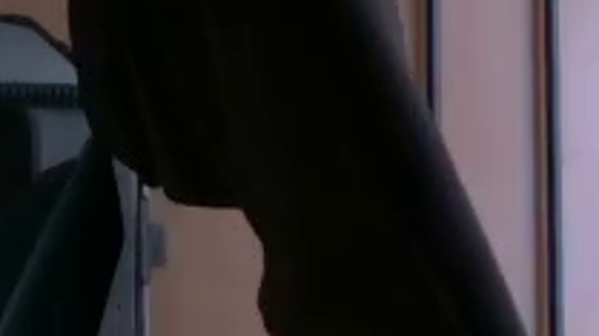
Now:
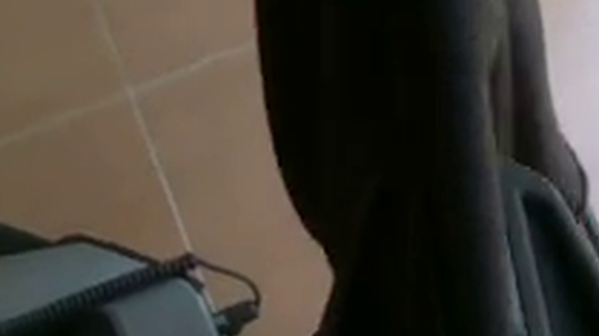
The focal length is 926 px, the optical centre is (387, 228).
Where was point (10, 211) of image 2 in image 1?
out of view
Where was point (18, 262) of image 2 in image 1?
out of view
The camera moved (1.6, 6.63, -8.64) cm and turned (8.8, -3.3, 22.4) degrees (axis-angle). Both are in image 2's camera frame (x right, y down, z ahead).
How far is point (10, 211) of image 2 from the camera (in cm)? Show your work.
Match in image 1: out of view, so can't triangulate
Estimated depth ≈ 126.1 cm
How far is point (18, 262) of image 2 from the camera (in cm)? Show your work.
Match in image 1: out of view, so can't triangulate
Estimated depth ≈ 101.9 cm
